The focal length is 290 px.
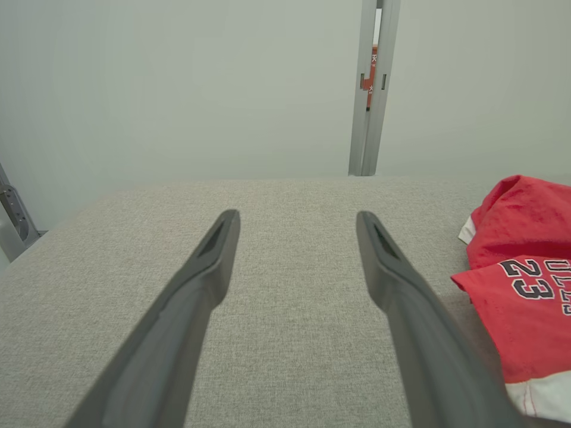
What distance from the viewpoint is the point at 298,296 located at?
0.261 meters

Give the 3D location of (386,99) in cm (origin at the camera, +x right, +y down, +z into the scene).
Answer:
(25.1, -28.3, 70.2)

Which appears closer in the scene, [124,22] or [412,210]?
[412,210]

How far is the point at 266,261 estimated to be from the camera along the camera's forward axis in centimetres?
29.9

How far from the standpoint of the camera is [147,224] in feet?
1.226

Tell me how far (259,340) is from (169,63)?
0.670 m

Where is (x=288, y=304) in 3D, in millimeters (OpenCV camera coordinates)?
(3, 78, 255)

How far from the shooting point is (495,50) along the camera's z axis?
64.1 centimetres

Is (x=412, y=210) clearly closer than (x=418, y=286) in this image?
No

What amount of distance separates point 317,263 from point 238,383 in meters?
0.131

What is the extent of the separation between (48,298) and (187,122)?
1.819 ft

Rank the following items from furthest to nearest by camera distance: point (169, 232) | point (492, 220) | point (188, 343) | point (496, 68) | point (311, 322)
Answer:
point (496, 68) > point (169, 232) > point (492, 220) > point (311, 322) > point (188, 343)

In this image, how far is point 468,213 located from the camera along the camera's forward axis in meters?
0.367

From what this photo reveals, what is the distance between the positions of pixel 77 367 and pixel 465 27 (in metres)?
0.873

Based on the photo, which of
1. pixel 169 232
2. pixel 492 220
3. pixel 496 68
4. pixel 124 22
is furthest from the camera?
pixel 496 68

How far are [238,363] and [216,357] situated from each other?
0.017 meters

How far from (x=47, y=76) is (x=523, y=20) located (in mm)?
1118

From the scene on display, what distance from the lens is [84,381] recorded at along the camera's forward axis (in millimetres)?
205

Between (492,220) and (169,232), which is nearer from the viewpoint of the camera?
(492,220)

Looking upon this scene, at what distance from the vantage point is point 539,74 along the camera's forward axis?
0.667 metres

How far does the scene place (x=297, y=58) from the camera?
65.4 centimetres

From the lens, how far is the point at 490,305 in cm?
19.8

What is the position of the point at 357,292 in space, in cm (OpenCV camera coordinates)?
(6.5, 7.1, 26.3)
